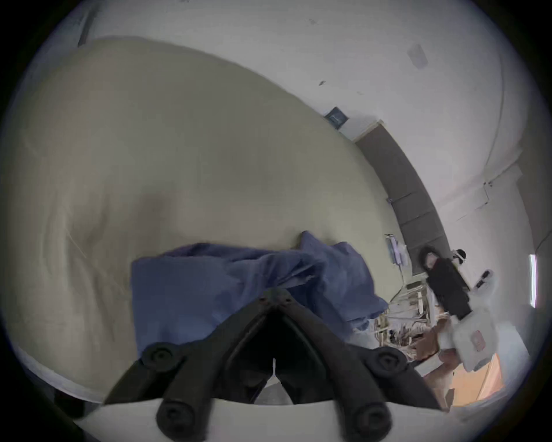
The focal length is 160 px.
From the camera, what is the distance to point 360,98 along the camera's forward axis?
0.89 metres

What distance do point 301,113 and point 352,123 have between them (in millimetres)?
767

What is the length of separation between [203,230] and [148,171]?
10.8 cm

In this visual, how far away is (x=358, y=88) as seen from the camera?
815mm

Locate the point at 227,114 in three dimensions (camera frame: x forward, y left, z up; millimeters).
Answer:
(305, 108, 235)

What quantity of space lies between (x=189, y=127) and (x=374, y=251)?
621mm

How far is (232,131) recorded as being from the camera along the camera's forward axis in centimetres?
28.8

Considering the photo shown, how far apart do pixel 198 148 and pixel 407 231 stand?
110.4 cm

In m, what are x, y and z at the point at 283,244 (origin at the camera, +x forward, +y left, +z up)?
(0.251, -0.011, -0.036)

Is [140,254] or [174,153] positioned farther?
[174,153]

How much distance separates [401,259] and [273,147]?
84.8 cm

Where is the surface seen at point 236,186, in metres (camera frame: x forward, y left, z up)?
(0.241, 0.060, 0.053)

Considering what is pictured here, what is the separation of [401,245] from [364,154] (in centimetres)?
75.3

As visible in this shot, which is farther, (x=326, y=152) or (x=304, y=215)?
(x=326, y=152)

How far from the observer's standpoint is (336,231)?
371 millimetres

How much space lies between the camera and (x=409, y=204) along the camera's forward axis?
0.81 meters

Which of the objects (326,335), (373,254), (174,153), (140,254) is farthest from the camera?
(373,254)

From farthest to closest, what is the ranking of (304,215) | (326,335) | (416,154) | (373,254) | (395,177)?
(416,154) > (395,177) > (373,254) > (304,215) > (326,335)

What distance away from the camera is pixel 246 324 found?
0.07 meters

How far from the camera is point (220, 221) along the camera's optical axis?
0.20 metres

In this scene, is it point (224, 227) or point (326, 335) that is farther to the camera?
point (224, 227)

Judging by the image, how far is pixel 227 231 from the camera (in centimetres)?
20.2

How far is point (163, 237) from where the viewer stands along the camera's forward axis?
5.90 inches
